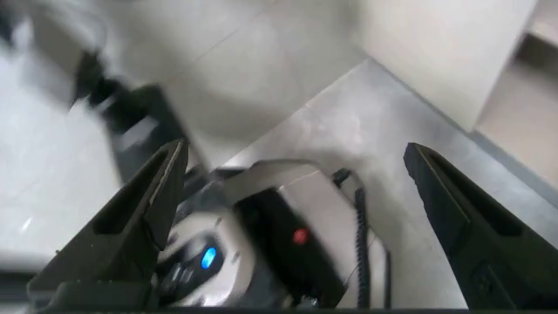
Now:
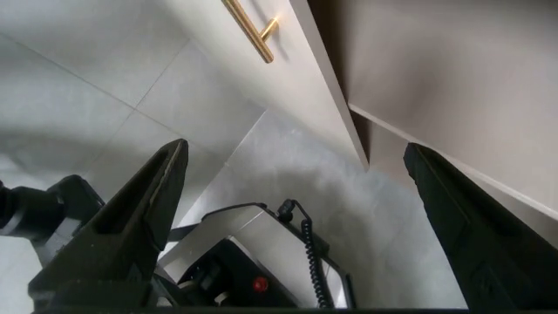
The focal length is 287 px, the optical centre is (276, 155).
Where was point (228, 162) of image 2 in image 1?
[309, 105]
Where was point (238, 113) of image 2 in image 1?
[337, 56]
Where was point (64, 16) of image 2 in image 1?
out of view
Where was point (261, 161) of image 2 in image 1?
[345, 110]
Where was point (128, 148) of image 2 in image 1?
[237, 51]
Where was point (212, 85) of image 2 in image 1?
[329, 14]
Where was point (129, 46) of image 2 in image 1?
out of view
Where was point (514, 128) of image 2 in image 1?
out of view
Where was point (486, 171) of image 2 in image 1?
out of view
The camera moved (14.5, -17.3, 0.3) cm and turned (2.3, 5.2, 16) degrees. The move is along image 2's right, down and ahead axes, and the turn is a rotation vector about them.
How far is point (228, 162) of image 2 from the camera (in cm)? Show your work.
In image 1: (309, 105)
Lens distortion: small
With the camera's turn undone = (309, 105) rotated by (-2.3, -5.2, -16) degrees = (270, 113)
Parallax in y = 113 - 162 = -49 px
Pixels from centre = 113 - 155 = -42 px
Depth = (focal length * move down - pixels from centre * move ahead) / parallax = (287 * (-17.3) - (-42) * 0.3) / (-49) = (-4965.1 - (-12.6)) / (-49) = -4952.5 / (-49) = 101.1 cm
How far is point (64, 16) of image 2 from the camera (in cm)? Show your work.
In image 1: out of view, so can't triangulate
Depth by eye ≈ 50.9 cm
